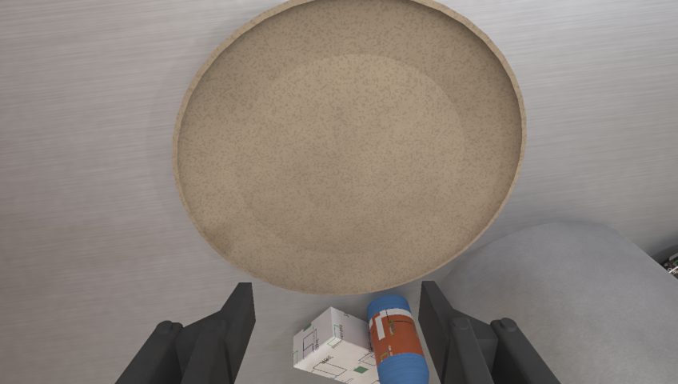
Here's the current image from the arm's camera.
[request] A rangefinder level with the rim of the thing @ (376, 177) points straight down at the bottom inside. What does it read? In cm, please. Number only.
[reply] 1.7
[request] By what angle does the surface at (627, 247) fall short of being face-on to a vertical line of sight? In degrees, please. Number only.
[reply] 90
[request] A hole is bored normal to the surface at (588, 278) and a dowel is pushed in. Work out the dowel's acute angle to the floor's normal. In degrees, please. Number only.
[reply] 89
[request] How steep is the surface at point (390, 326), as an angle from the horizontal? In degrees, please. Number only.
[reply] 90
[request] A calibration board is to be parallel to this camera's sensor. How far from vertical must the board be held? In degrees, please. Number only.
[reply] 54
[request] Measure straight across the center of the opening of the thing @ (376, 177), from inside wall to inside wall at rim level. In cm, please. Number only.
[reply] 21.0
